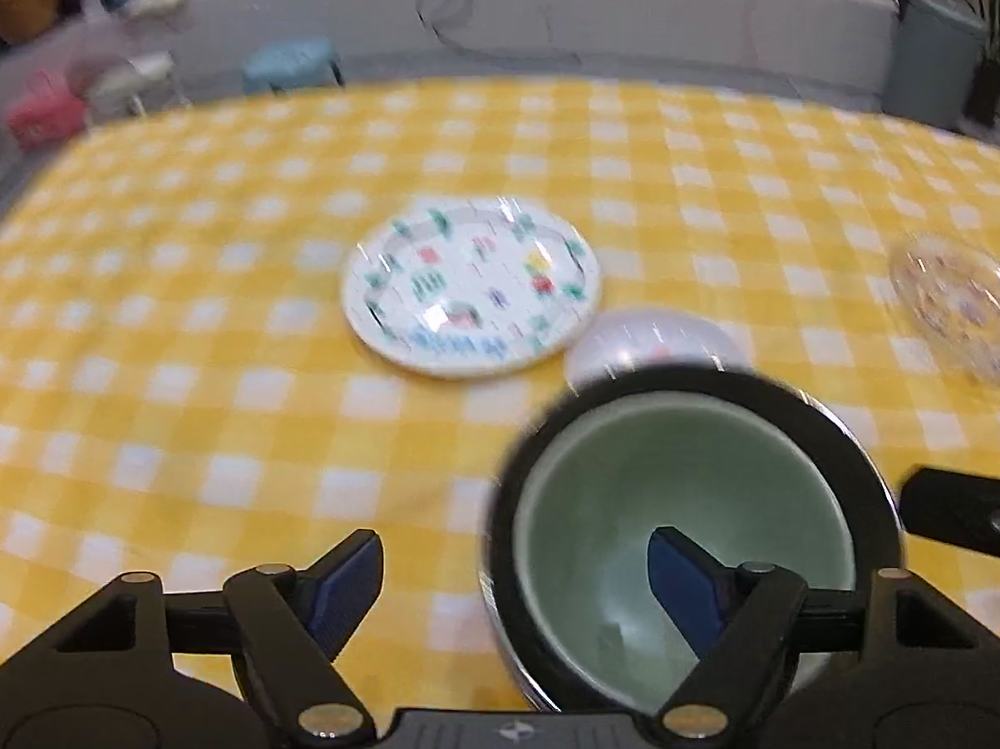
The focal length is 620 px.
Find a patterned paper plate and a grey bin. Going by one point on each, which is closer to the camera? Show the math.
Patterned paper plate: pixel (463, 289), depth: about 36.4 cm
Grey bin: pixel (938, 42), depth: about 118.7 cm
Compare the depths: 36.4 < 118.7
Closer to the camera: patterned paper plate
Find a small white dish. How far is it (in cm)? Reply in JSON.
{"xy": [629, 338], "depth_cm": 33.3}
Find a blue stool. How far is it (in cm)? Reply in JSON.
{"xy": [293, 65], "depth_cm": 128.2}
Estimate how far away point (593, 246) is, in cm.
39.6
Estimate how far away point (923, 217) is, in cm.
42.9
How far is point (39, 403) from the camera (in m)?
0.322
